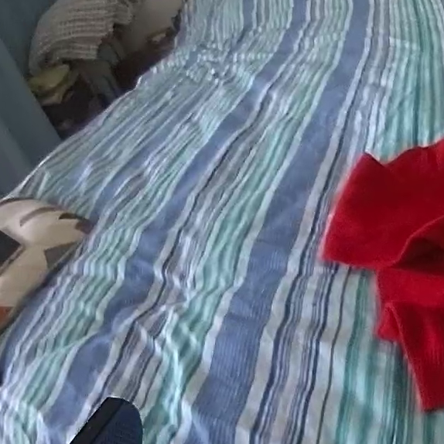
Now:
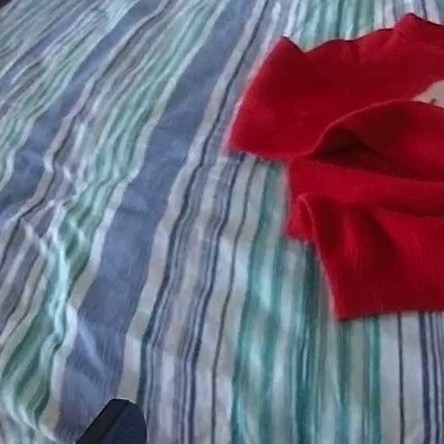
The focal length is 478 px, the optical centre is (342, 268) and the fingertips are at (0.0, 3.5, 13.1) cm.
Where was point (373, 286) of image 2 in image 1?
out of view
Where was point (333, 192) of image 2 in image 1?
[416, 297]
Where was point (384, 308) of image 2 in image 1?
out of view
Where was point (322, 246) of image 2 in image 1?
[409, 347]
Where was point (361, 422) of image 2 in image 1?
out of view
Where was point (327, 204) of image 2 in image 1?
[412, 309]
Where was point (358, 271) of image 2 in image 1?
[441, 368]
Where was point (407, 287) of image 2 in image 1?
out of view
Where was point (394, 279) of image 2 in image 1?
out of view
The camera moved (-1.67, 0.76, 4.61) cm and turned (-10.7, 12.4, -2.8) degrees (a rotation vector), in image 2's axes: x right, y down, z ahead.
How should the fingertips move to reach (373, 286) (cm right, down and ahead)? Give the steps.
Match in image 1: out of view, so can't triangulate
Depth by eye: about 32.2 cm
Right of the camera = (x - centre x) * depth / focal length = (373 - 342) * 32.2 / 478 = 2.1 cm
Down from the camera = (y - centre y) * depth / focal length = (286 - 268) * 32.2 / 478 = 1.2 cm
Offset = (right, down, depth) - fingertips = (2.1, 1.2, 32.2) - (0.0, 3.5, 13.1) = (2.1, -2.3, 19.1) cm
If I closed now, would that point be between the fingertips? no
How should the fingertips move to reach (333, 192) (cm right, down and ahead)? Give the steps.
Match in image 1: (416, 297)
Lens distortion: too large to triangulate
Depth by eye: about 35.7 cm
Right of the camera = (x - centre x) * depth / focal length = (333 - 342) * 35.7 / 478 = -0.7 cm
Down from the camera = (y - centre y) * depth / focal length = (192 - 268) * 35.7 / 478 = -5.7 cm
Offset = (right, down, depth) - fingertips = (-0.7, -5.7, 35.7) - (0.0, 3.5, 13.1) = (-0.7, -9.2, 22.6) cm
If I closed now, would that point be between the fingertips? no
